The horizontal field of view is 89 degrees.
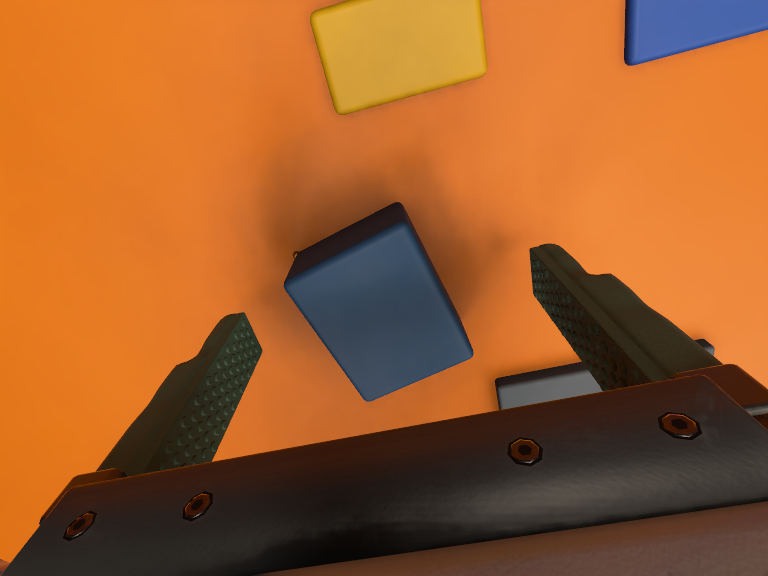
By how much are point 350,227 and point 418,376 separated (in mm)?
72

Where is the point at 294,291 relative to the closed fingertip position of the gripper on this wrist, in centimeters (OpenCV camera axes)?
(-3.6, -0.4, 0.0)

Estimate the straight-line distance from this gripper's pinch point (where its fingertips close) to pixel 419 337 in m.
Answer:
0.023

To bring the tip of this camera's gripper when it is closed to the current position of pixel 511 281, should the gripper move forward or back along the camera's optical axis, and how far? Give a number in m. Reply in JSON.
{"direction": "forward", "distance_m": 0.036}

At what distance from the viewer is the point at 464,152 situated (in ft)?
0.530

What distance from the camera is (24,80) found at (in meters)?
0.149

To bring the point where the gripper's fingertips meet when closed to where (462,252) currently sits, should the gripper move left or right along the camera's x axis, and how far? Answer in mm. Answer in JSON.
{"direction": "right", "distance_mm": 35}

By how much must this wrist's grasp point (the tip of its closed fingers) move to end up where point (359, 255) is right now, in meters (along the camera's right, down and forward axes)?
(-0.010, -0.018, -0.006)

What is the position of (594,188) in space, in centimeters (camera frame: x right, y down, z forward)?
(9.1, -4.3, 16.8)

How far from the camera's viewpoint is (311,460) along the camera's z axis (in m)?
0.063

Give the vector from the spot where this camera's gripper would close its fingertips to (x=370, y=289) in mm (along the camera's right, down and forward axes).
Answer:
(-6, -5, 1)

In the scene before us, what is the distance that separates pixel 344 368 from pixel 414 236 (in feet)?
0.215

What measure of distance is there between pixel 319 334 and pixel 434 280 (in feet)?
0.171

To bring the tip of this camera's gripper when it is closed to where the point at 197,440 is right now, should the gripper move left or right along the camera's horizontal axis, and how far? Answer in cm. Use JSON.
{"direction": "left", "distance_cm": 5.3}

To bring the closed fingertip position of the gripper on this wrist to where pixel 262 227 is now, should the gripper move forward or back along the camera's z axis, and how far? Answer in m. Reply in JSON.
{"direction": "forward", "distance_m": 0.023}

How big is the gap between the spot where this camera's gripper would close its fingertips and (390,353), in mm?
26

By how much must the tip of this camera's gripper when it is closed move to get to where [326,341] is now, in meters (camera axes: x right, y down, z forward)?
(-0.025, 0.017, 0.011)

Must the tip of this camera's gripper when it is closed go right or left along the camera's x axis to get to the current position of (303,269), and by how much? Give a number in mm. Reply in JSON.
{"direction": "left", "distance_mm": 33}

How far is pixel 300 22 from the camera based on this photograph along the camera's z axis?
14.1 cm

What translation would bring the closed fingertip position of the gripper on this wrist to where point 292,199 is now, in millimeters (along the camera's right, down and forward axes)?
(-41, -44, 17)
